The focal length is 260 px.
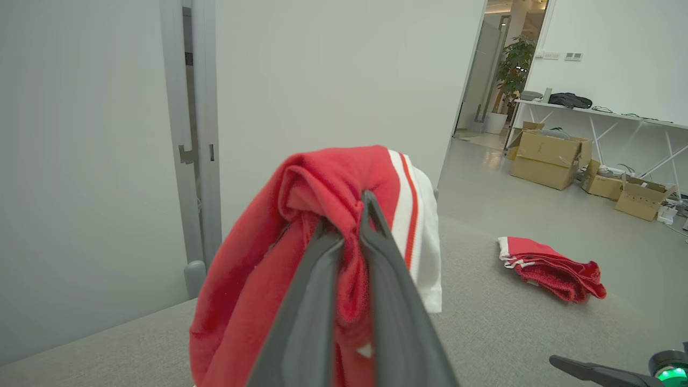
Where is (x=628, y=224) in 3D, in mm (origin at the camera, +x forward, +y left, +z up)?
(1773, -2027, -278)

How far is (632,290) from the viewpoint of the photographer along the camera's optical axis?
3.691 ft

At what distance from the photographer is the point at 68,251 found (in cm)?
41.2

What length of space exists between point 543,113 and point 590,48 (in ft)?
2.626

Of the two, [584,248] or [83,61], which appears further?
[584,248]

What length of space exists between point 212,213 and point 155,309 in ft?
0.761

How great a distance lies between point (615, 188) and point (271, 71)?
2965mm

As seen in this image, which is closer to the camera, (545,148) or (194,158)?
(194,158)

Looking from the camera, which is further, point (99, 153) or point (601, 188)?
point (601, 188)

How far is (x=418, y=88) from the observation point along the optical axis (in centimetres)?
86.8

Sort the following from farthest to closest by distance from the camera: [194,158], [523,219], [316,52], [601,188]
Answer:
[601,188], [523,219], [316,52], [194,158]

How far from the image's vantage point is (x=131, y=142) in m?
0.422

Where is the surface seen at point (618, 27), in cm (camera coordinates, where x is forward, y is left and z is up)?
(251.1, -283.4, 164.6)

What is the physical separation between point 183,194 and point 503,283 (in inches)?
23.82

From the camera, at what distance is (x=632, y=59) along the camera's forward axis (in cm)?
248.6

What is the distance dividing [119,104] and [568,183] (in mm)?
3100

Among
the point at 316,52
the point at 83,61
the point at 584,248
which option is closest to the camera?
the point at 83,61

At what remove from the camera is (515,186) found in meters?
2.243

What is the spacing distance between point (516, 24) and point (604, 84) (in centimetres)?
156.4

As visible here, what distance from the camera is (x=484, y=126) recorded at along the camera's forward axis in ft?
13.849

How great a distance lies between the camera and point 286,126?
1.982 feet

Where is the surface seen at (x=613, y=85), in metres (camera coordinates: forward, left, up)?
(2.637, -2.858, 1.069)

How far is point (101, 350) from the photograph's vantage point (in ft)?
0.835
